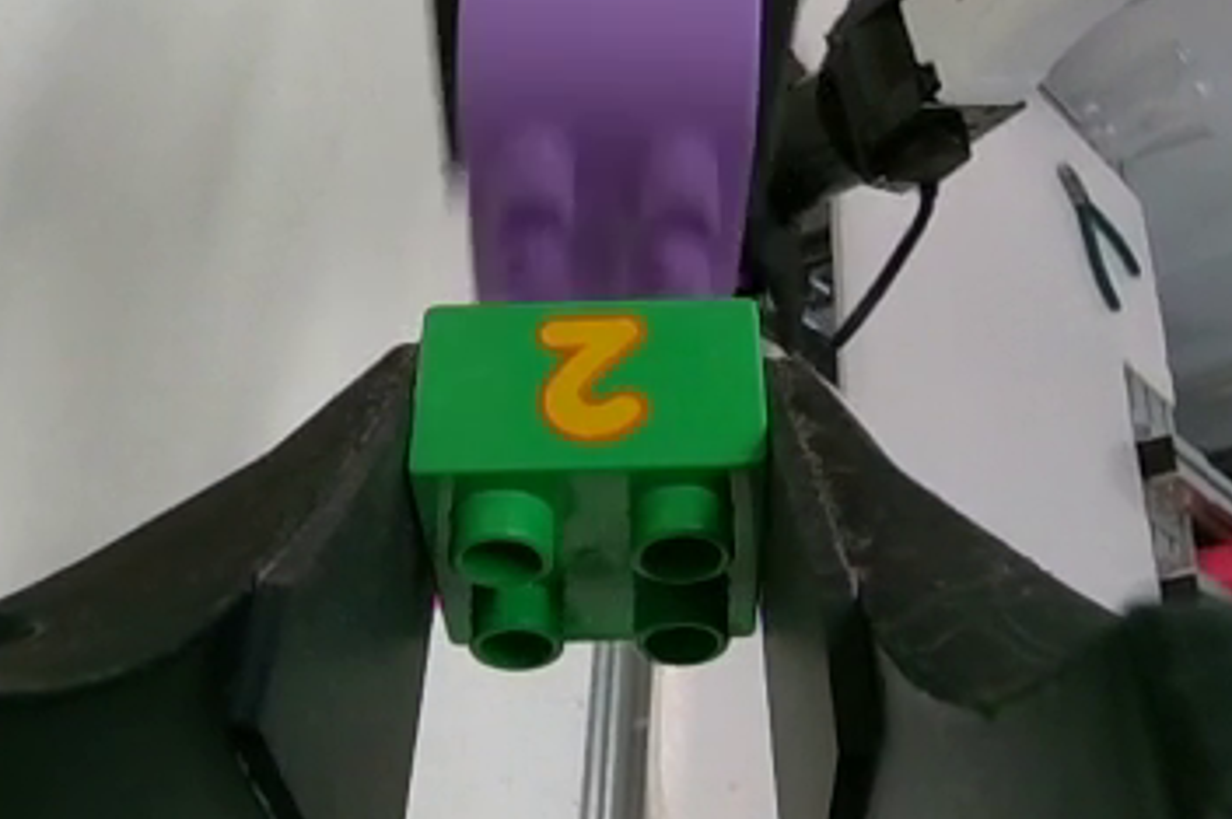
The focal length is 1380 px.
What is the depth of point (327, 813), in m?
0.092
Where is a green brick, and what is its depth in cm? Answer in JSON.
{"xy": [610, 530], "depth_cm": 12.4}
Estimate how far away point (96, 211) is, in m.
0.423
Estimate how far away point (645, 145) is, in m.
0.148
